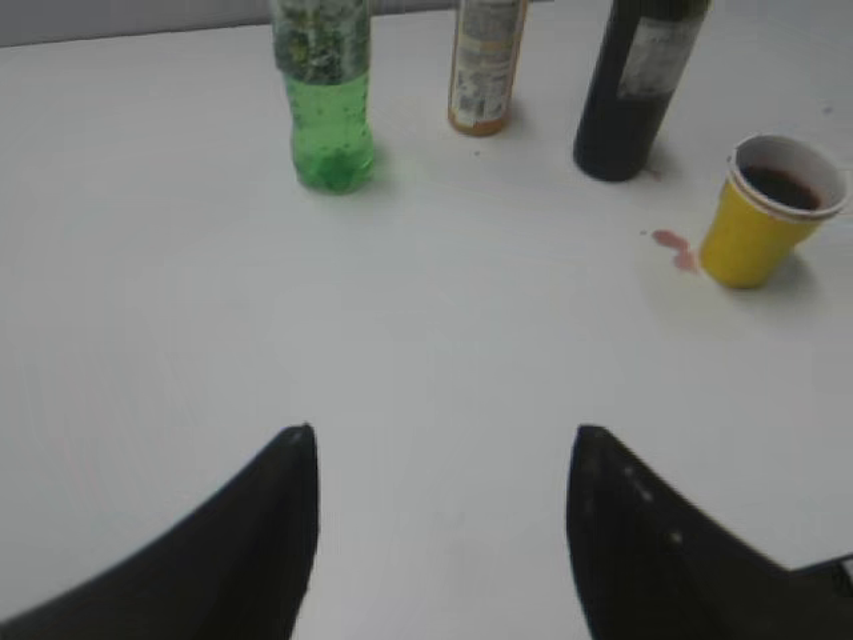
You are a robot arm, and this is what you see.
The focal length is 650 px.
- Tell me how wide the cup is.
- 0.060 m
